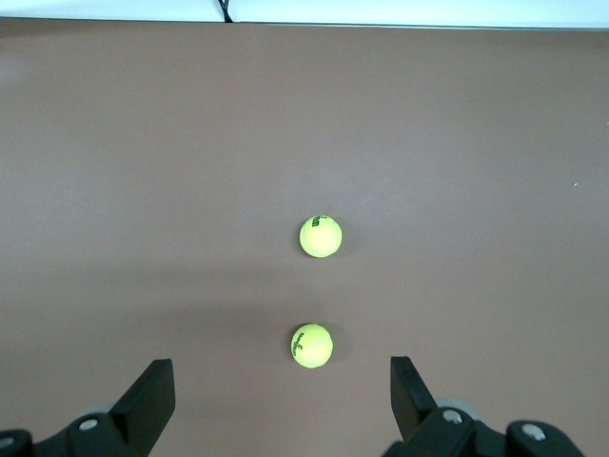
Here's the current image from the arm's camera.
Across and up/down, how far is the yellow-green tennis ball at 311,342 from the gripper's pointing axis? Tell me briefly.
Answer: Move 0.022 m right and 0.162 m down.
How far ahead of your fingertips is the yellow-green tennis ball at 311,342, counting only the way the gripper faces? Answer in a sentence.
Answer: In the pointing direction, the distance still to close between the jaws and the yellow-green tennis ball at 311,342 is 0.395 m.
